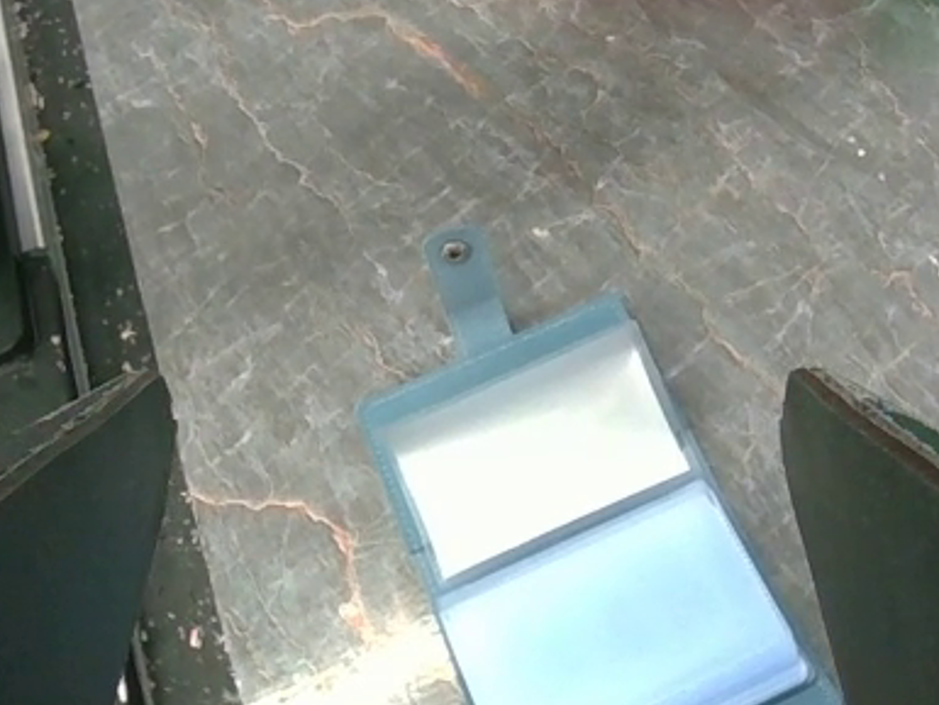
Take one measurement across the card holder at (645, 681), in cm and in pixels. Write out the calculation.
Real size ≈ 10.0 cm
Opposite edges: (424, 581), (696, 449)
Size in the image = √((696 − 424)² + (581 − 449)²) = 302 px
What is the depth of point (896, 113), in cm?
42.7
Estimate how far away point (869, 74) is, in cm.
43.9
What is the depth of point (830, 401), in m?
0.130
